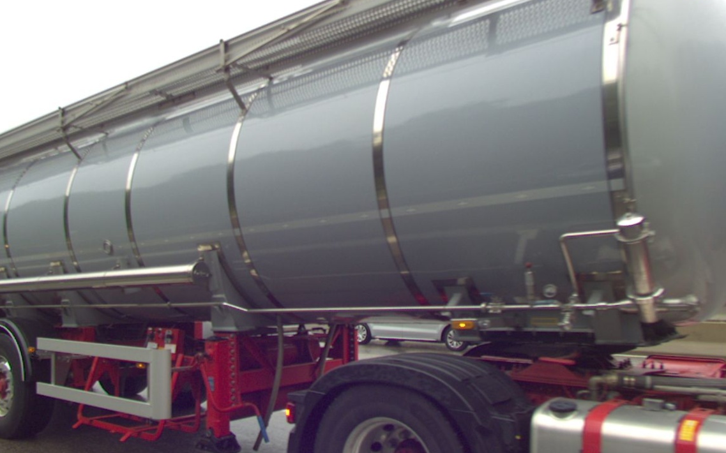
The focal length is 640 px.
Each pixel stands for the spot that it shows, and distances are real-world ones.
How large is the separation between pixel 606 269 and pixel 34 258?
17.6 ft

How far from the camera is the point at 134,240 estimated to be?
511 centimetres

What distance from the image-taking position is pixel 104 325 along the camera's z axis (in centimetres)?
668

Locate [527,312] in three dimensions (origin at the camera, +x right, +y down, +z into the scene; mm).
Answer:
(894, 464, 3605)

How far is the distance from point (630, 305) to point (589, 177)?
0.60 meters

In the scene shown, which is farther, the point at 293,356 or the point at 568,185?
the point at 293,356

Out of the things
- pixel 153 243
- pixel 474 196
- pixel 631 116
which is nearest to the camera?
pixel 631 116

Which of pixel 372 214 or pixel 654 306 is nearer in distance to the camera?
pixel 654 306

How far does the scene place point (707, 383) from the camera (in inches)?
156

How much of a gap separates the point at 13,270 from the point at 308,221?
408cm

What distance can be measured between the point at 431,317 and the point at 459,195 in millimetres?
696

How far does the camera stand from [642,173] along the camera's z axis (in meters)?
3.06

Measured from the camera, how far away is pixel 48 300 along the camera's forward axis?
6424 millimetres

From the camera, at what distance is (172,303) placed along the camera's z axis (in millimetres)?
5135

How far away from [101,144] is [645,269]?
4.66m

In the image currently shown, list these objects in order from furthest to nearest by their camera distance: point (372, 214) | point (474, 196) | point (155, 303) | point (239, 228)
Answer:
point (155, 303), point (239, 228), point (372, 214), point (474, 196)

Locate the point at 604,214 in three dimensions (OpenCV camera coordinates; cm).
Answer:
(110, -5, 307)

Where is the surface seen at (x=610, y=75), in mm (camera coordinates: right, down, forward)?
(1106, -655, 3076)

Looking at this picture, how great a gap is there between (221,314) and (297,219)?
1202mm

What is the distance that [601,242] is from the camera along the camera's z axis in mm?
3097

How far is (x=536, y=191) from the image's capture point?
3.25 m

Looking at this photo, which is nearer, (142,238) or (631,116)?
(631,116)

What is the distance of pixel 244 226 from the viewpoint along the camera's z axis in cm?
437
